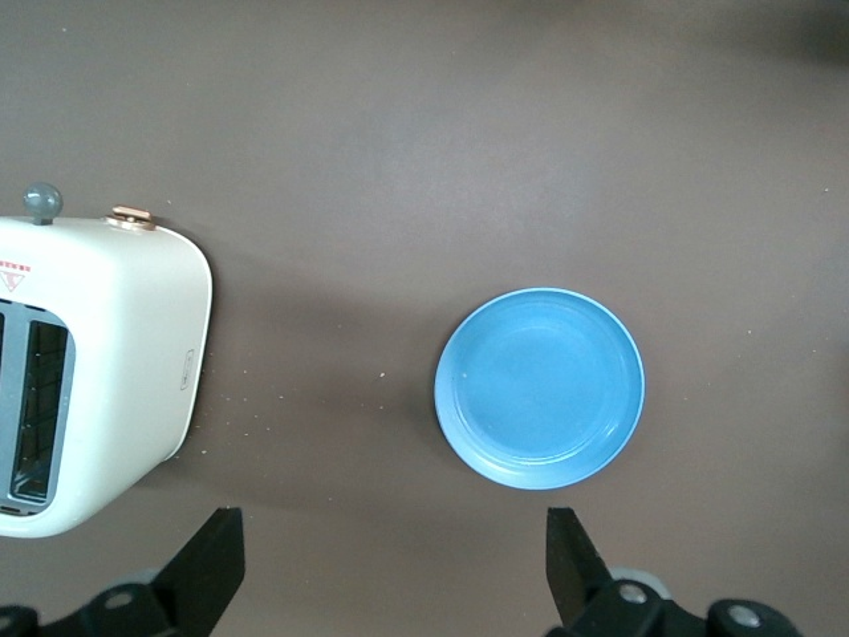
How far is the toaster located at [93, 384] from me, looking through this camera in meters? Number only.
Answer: 0.343
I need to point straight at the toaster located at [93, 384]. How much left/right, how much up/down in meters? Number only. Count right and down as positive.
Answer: -0.216, -0.006
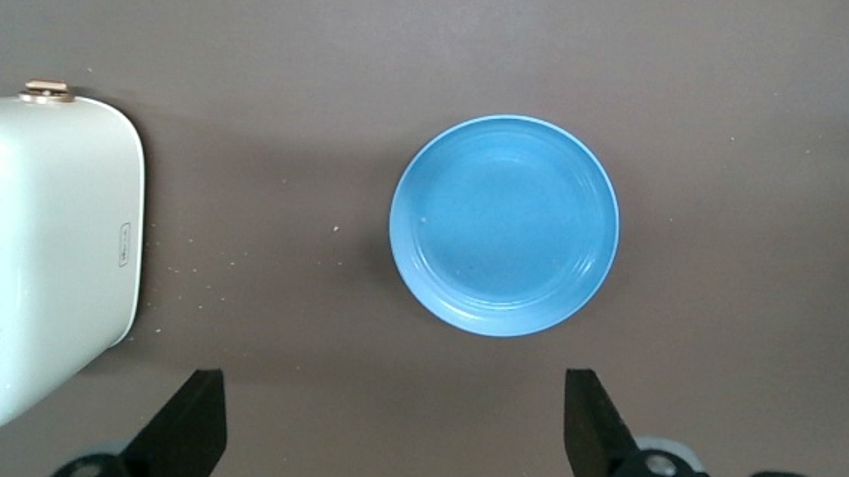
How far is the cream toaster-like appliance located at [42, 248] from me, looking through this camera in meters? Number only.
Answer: 0.382
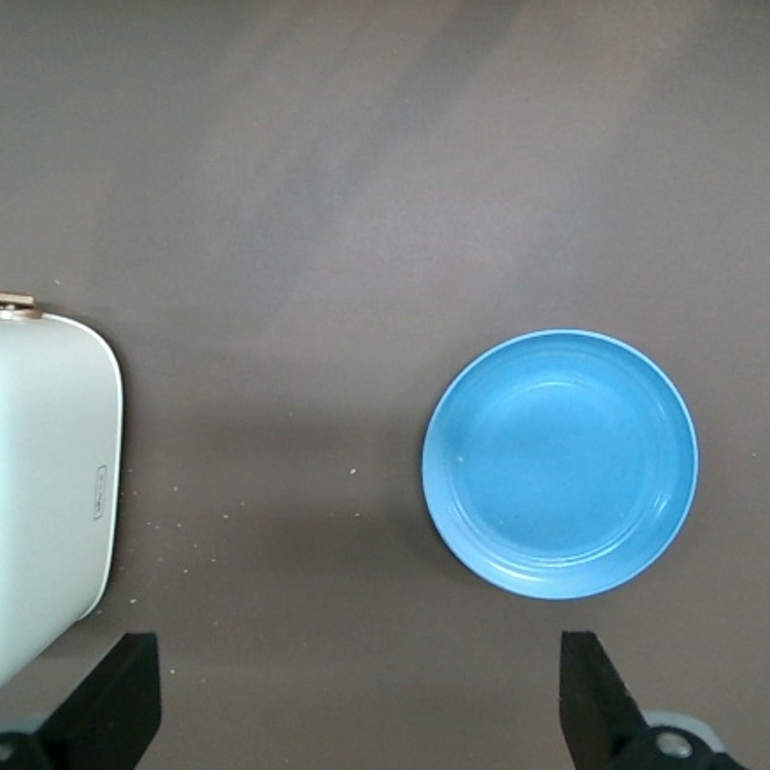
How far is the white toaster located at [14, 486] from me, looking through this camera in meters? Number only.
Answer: 0.364
